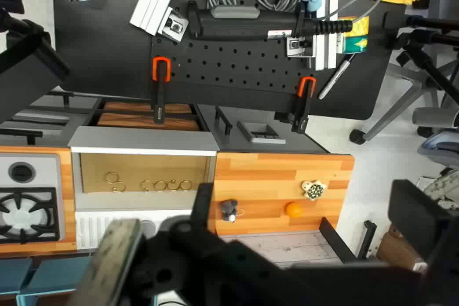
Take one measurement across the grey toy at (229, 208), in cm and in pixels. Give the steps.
Real span ≈ 5.9 cm
Edge pixels: (229, 199), (229, 221)
Span in the image = 221 - 199 = 22 px
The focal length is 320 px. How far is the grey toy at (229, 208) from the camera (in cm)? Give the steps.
Depth = focal length × real span / span in the image = 320 × 5.9 / 22 = 85.8 cm
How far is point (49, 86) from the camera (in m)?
0.386
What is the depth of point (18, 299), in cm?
68.8
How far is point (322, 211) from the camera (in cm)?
95.8
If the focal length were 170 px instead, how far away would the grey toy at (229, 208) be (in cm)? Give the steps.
Depth = focal length × real span / span in the image = 170 × 5.9 / 22 = 45.6 cm
